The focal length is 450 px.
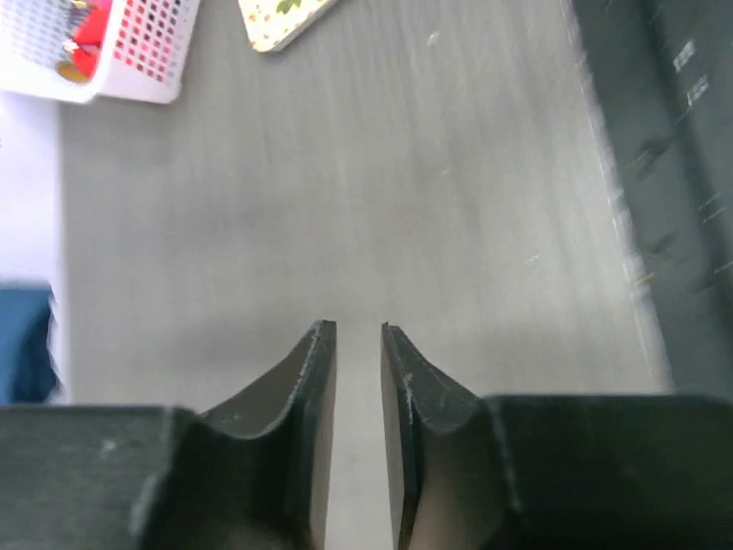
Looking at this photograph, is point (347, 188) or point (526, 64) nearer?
point (526, 64)

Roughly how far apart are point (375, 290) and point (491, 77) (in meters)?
0.181

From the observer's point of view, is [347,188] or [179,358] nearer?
[347,188]

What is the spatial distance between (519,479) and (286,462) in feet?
0.099

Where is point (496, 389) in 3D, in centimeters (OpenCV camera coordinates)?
(8.8, 7.6, 30.6)

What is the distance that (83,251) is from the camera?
62.0 centimetres

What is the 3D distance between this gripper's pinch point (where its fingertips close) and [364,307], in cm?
21.8

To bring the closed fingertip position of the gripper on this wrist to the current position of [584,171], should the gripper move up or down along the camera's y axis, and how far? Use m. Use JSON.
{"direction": "up", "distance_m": 0.086}

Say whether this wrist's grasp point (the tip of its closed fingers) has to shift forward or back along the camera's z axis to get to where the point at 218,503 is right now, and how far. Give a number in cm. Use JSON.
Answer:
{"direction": "back", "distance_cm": 11.2}

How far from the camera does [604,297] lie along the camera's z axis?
275 mm

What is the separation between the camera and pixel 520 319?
0.988ft

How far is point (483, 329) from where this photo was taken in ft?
1.030

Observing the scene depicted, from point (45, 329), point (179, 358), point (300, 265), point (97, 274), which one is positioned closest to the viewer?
point (45, 329)

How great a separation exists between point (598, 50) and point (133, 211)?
0.523m

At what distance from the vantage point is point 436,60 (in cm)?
34.8

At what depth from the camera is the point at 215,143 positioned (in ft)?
1.583

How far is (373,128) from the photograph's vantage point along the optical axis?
37.5cm

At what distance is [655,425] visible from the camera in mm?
33

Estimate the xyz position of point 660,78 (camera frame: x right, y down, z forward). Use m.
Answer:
(0.177, -0.120, 0.268)

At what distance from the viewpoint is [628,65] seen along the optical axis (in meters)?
0.279

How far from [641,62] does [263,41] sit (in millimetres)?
336

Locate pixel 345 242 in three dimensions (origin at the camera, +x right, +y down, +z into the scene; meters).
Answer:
(-0.019, -0.030, 0.382)

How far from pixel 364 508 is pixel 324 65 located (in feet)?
1.252

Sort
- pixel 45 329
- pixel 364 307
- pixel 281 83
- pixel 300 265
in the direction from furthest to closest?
pixel 281 83 > pixel 300 265 > pixel 364 307 > pixel 45 329

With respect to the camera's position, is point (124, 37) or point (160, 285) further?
point (160, 285)

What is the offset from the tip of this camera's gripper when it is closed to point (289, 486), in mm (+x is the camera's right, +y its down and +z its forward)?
(-7, 8, -93)

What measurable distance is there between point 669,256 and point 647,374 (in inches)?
2.76
